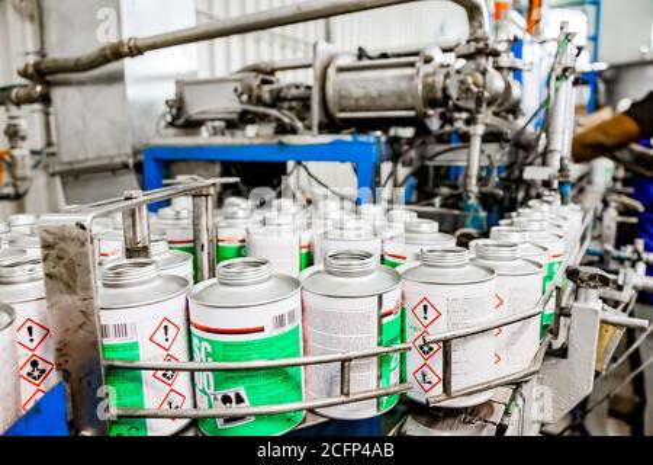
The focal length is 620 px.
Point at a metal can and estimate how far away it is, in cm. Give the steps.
Pixel: (145, 339)
Edges: (137, 260), (154, 435)
Size in pixels = sqrt((154 - 137)^2 + (435 - 260)^2) = 176 px
True size: about 16.8 cm
Depth = focal length * true size / size in pixels = 620 * 16.8 / 176 = 59.2 cm
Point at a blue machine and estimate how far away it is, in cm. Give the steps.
Pixel: (269, 153)
Edges: (144, 156), (388, 156)
Size in pixels = 388 - 144 = 244 px
True size: about 56.2 cm
Depth = focal length * true size / size in pixels = 620 * 56.2 / 244 = 142.8 cm
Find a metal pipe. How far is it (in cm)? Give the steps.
Pixel: (256, 362)
Edges: (105, 365), (409, 350)
Size in pixels = sqrt((409 - 105)^2 + (365 - 350)^2) = 304 px
True size: about 28.0 cm
Depth = focal length * true size / size in pixels = 620 * 28.0 / 304 = 57.1 cm
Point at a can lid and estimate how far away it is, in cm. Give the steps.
Pixel: (244, 285)
Edges: (190, 291), (298, 281)
Size in pixels = sqrt((298 - 190)^2 + (291 - 281)^2) = 108 px
True size: about 10.9 cm
Depth = focal length * true size / size in pixels = 620 * 10.9 / 108 = 62.6 cm
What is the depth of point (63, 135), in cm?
181.2
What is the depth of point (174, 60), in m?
1.964
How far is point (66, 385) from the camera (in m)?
0.547
